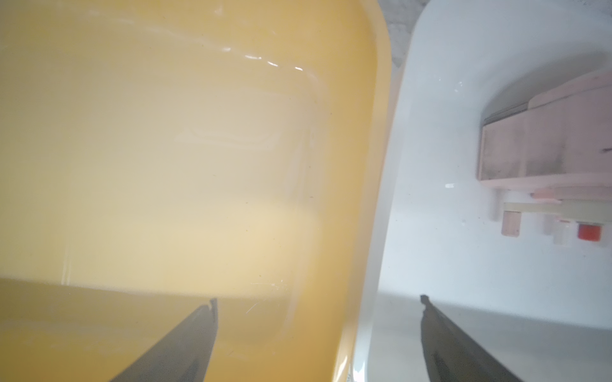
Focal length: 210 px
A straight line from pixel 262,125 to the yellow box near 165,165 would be 2.9in long.
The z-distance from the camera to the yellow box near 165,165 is 6.0in.
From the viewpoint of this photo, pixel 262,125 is 6.3in away.
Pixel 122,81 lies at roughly 5.8in from the camera.
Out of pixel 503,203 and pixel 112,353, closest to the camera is pixel 112,353.
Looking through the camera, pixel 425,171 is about 6.8in away.
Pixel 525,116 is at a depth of 5.6in.
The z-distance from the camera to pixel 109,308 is 5.9in.
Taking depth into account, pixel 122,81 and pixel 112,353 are 6.8in apart.
